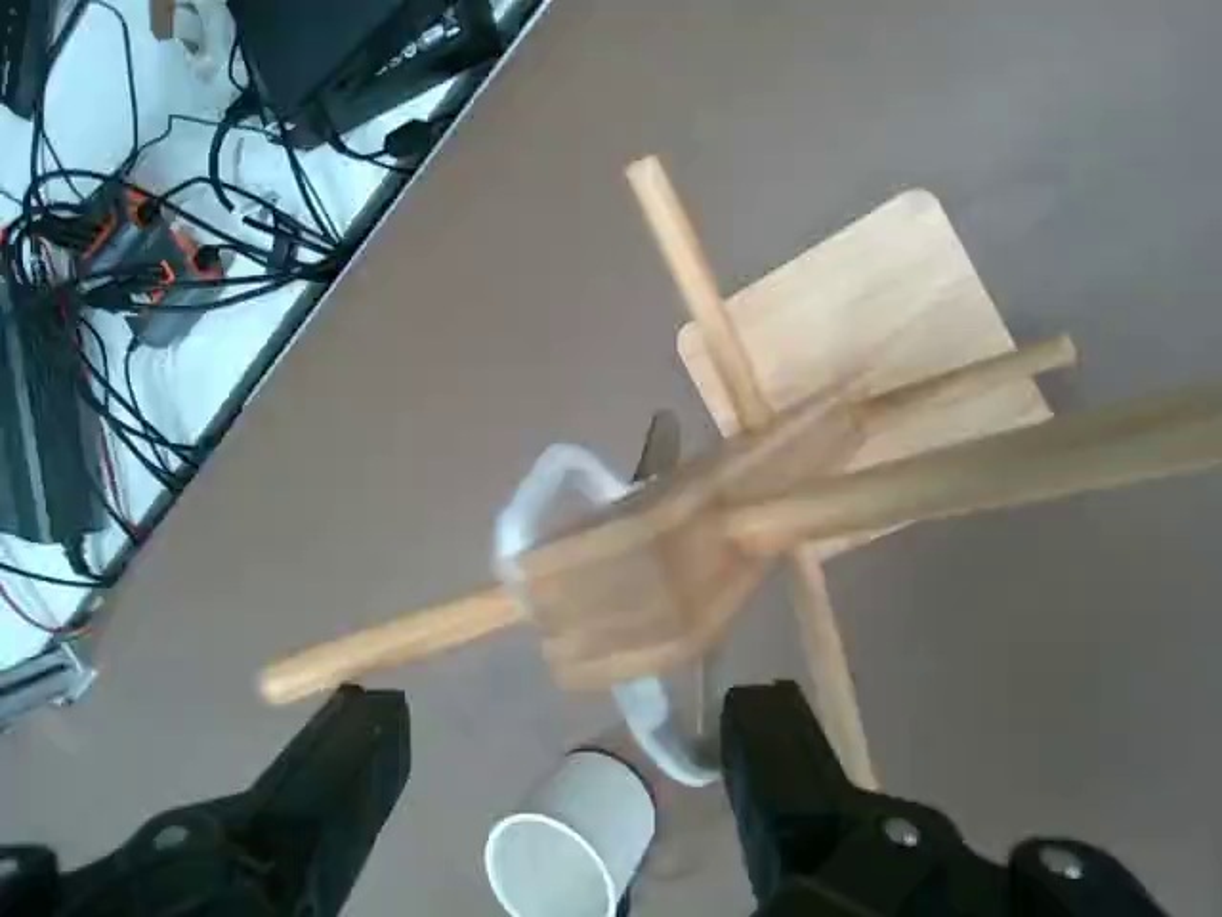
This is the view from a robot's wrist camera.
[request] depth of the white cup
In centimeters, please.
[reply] 45.8
